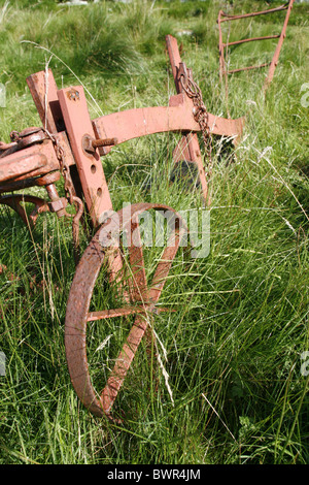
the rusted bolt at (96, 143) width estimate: 2 cm
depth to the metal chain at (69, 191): 119 cm
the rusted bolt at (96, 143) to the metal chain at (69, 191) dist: 11 cm
